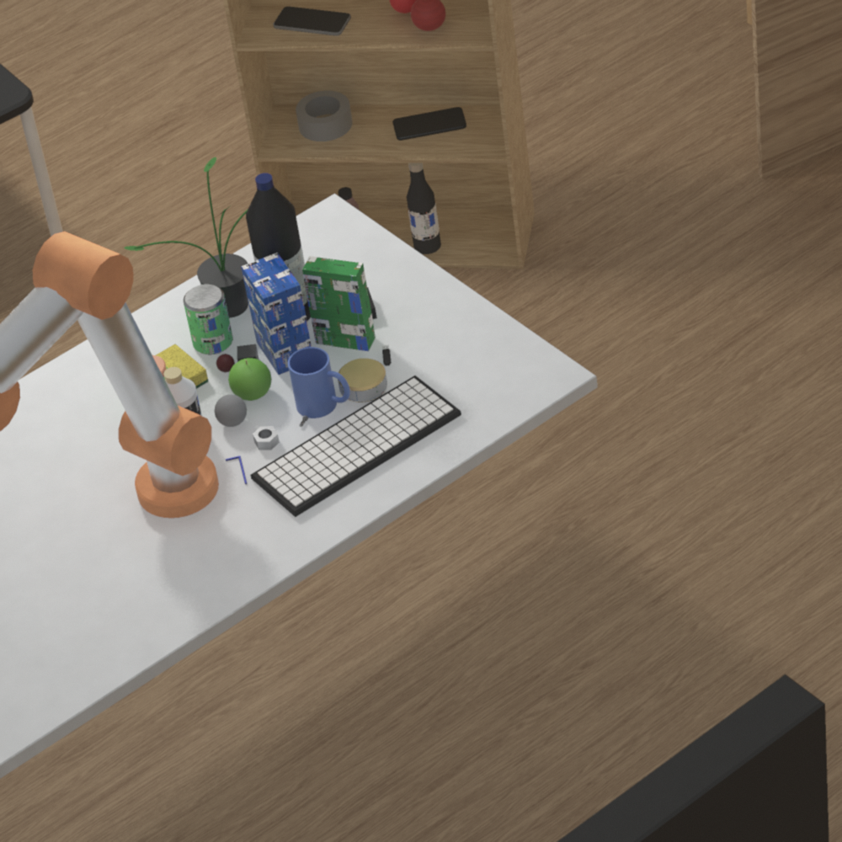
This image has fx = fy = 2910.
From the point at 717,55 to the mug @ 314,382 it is 207 cm.
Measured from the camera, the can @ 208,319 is 516 cm away.
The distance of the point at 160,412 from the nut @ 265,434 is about 30 cm.
